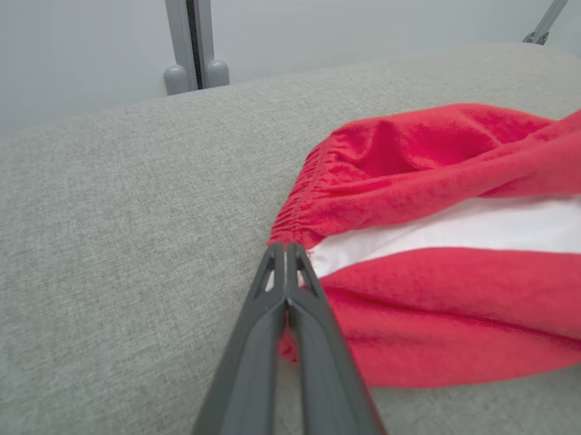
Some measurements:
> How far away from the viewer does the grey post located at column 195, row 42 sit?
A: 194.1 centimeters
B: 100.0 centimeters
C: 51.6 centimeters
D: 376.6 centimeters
C
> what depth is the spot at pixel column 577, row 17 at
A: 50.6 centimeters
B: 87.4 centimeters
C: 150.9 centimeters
B
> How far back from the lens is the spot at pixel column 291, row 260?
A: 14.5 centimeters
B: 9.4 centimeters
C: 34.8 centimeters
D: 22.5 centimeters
B
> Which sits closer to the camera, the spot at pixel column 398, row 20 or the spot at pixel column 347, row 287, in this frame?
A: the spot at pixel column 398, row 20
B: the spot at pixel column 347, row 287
B
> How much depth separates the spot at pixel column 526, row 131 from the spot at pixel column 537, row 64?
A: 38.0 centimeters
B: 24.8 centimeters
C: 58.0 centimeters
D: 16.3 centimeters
B
